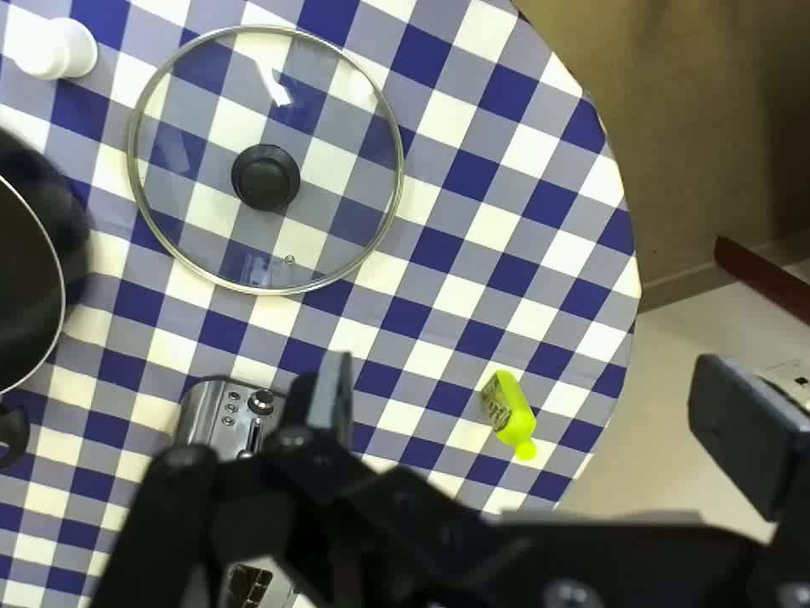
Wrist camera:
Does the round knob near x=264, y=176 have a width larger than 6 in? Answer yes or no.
No

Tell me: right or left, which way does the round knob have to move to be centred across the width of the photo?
right

